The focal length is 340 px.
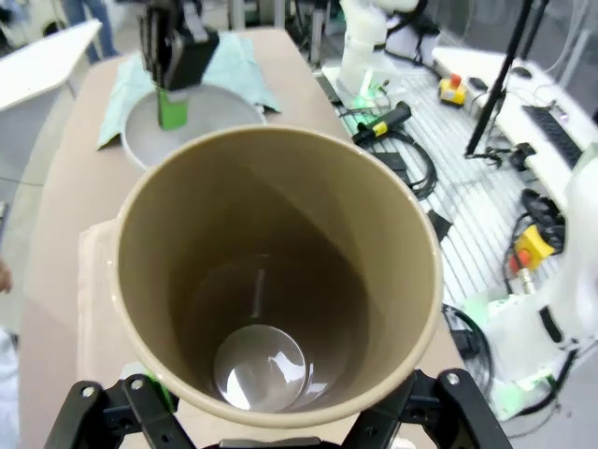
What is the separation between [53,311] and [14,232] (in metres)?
1.685

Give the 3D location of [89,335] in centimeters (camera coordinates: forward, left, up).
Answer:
(38.1, 26.9, -13.7)

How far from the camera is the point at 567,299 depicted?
32.1 cm

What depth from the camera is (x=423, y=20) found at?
6.248 feet

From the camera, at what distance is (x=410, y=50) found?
2080 mm

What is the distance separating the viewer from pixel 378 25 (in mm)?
752

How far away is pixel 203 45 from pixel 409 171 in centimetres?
65.7

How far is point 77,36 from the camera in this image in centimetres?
101.6

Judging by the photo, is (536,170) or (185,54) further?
(536,170)

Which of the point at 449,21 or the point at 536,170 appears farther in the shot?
the point at 449,21

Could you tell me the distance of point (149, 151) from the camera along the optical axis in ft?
0.860

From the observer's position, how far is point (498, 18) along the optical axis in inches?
97.46

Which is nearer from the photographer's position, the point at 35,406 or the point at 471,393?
the point at 471,393

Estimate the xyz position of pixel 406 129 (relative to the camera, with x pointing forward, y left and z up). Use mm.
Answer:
(856, -311, 277)

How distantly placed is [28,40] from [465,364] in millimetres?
5024

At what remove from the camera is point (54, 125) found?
206.7 cm

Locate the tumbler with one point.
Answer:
(275, 282)

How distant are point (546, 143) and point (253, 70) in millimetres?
844
